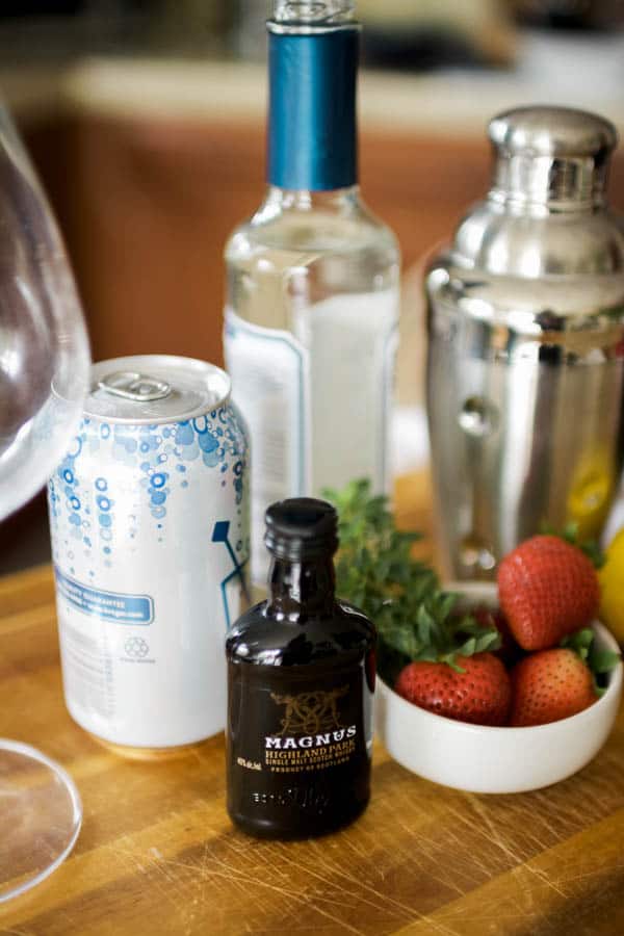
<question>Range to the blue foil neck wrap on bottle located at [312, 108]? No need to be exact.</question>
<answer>Around 26 in</answer>
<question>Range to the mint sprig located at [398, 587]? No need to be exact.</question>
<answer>Around 26 in</answer>
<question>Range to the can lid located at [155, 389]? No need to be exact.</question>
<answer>Around 24 in</answer>
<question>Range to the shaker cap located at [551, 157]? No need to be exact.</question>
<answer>Around 27 in</answer>
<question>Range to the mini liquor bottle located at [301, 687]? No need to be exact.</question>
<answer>Around 22 in</answer>
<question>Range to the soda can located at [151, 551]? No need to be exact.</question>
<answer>Around 23 in</answer>
